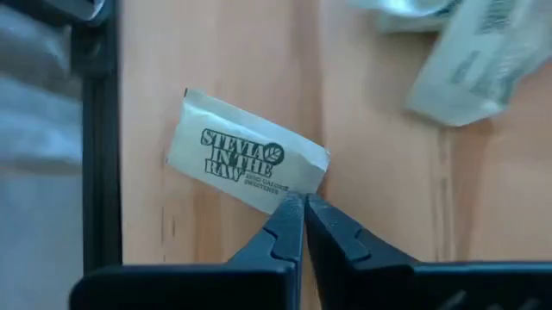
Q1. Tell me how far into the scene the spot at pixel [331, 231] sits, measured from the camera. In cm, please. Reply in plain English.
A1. Estimated at 7.4 cm.

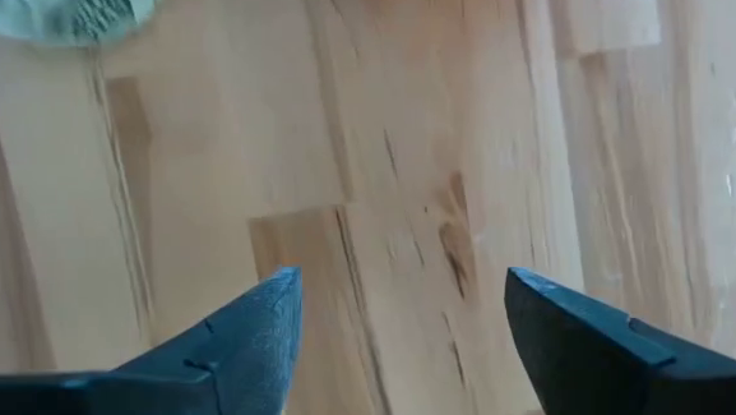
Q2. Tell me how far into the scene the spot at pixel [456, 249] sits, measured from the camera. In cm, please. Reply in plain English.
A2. Estimated at 16.8 cm.

